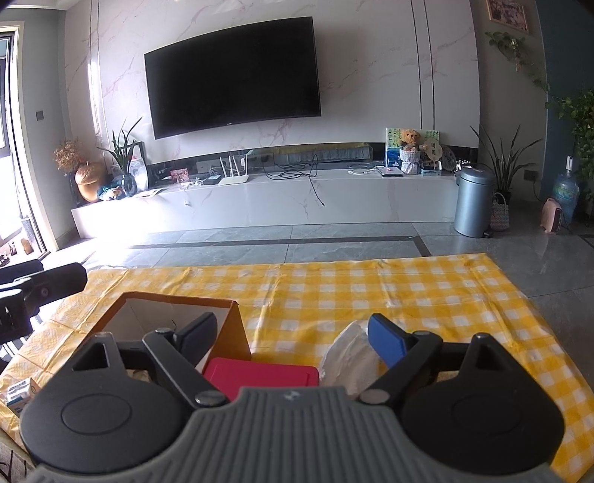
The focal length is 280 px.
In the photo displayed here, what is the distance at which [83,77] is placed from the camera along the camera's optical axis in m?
1.566

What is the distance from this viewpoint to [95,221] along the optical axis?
1.914 meters

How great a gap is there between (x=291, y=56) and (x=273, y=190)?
85.7 centimetres

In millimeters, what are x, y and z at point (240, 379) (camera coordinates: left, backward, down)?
(53, -237, 129)

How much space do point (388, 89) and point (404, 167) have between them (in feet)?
1.726

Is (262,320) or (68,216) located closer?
(262,320)

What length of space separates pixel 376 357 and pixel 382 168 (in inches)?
64.00

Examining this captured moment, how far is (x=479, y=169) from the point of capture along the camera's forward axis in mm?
1397

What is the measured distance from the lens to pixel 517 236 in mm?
1409

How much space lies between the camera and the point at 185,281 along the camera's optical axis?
598 millimetres

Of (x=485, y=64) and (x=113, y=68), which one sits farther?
(x=113, y=68)

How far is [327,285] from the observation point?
0.548 metres

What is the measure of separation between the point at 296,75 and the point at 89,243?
2.087 meters

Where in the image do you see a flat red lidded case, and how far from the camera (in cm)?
[260, 374], 24.3 cm

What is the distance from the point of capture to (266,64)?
1.460 metres

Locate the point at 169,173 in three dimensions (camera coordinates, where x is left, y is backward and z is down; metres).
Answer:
(0.988, -1.981, -0.536)

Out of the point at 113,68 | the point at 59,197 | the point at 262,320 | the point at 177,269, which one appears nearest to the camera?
the point at 262,320

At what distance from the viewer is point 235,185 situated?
5.570 ft
